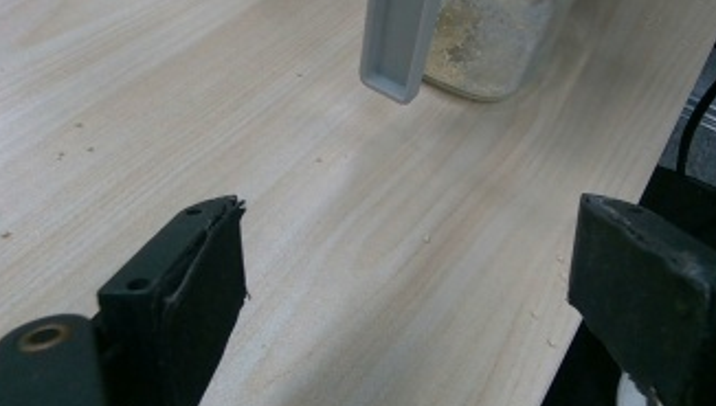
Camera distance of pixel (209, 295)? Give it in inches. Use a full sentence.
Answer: From the lens, pixel (209, 295) is about 3.2 in away.
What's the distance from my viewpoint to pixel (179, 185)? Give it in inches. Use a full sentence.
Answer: Relative to the camera, pixel (179, 185) sits at a depth of 6.7 in.
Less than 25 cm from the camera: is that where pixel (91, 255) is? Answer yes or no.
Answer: yes
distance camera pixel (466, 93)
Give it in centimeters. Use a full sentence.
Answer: From where the picture was taken, pixel (466, 93) is about 19.6 cm away.
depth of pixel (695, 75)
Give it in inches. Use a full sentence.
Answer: Pixel (695, 75) appears at a camera distance of 8.7 in.
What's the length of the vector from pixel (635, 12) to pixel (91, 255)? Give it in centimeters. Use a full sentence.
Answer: A string stretched from pixel (635, 12) to pixel (91, 255) would measure 27.8 cm.
